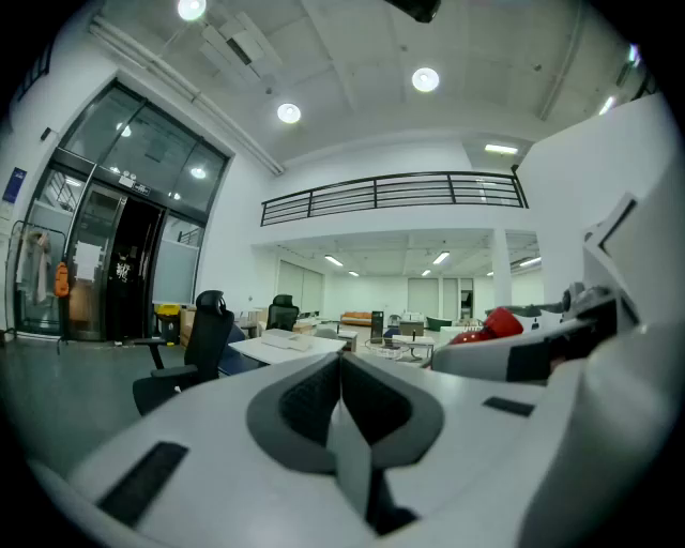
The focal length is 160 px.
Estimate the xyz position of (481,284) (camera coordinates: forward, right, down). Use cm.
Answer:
(625.5, 666.1, 47.1)

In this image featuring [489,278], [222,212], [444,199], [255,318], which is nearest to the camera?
[444,199]

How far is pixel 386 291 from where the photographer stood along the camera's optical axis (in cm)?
710.1

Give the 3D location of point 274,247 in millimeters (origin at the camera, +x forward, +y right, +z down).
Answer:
(4565, -1956, -787)

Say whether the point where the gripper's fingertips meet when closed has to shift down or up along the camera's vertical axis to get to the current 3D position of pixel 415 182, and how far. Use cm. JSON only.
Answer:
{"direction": "up", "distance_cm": 184.4}

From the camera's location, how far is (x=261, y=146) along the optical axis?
10.566ft

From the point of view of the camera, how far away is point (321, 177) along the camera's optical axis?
361.0cm

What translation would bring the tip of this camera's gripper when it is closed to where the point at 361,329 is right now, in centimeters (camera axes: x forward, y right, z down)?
(667.4, 88.8, 233.5)

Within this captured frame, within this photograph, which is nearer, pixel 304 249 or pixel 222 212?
pixel 222 212

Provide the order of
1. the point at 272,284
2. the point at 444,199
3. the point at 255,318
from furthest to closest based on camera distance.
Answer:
the point at 272,284, the point at 255,318, the point at 444,199

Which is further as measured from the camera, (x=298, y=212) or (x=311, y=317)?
(x=311, y=317)

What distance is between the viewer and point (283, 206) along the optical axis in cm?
381.6

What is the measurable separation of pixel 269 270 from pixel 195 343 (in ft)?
12.38

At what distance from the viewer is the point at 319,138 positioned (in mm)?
3176

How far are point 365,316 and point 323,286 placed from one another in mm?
2508

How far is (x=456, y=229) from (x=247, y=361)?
3450 millimetres

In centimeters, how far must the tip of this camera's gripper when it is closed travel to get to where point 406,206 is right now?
303.4

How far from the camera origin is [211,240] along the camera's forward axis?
9.238ft

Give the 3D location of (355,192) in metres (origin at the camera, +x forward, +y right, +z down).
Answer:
(3.175, 0.321, -1.730)

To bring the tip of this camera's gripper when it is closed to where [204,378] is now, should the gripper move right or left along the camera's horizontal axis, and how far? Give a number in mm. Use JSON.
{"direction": "left", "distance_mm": 890}

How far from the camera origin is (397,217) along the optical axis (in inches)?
103.18

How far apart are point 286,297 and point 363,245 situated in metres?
2.69

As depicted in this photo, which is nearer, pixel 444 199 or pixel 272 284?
pixel 444 199

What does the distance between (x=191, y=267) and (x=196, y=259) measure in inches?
7.79

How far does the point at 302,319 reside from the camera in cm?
617.2

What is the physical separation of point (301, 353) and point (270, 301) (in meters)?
3.88

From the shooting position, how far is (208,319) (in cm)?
89.4
